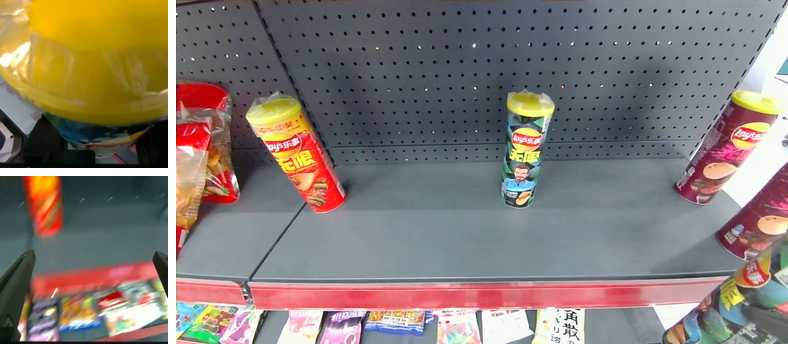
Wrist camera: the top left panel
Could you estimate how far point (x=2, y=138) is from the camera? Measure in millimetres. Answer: 413
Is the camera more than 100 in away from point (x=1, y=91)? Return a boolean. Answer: false
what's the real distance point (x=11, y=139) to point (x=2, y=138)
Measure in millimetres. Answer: 27
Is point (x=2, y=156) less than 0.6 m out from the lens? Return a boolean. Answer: true
